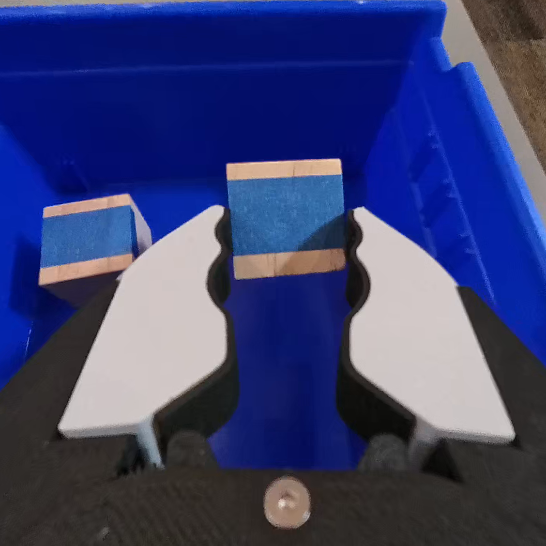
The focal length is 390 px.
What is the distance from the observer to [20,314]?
0.641ft

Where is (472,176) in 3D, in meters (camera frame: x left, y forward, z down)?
(-0.071, 0.132, -0.035)

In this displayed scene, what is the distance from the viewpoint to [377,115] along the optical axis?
0.195 metres

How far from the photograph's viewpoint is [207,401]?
0.243 ft

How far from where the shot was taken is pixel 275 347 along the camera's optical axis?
7.88 inches

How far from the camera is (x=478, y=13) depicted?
1.292m

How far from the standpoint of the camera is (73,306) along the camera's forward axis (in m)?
0.198

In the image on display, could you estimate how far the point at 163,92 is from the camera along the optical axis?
0.578ft

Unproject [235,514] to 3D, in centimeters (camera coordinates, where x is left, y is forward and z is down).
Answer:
(0.5, 5.3, 3.0)

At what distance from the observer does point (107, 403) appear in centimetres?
7.0

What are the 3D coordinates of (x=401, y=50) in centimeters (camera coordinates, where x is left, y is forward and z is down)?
(-5.7, 16.1, -10.0)

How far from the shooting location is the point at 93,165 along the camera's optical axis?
0.216 m
